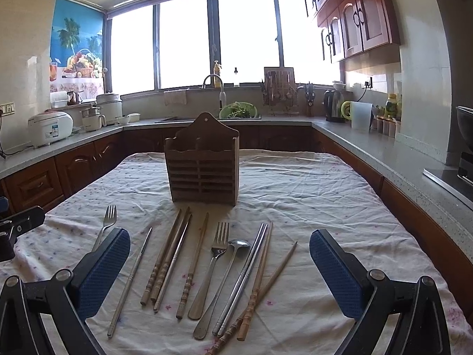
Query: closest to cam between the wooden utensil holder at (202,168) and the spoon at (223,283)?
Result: It's the spoon.
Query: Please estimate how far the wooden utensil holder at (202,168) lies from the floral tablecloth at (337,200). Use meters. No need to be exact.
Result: Around 0.30 m, point to point.
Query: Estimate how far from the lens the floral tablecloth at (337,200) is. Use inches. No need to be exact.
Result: Maybe 17 in.
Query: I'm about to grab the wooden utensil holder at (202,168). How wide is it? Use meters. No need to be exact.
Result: About 0.15 m.
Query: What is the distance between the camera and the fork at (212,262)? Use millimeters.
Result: I'd say 281 mm.
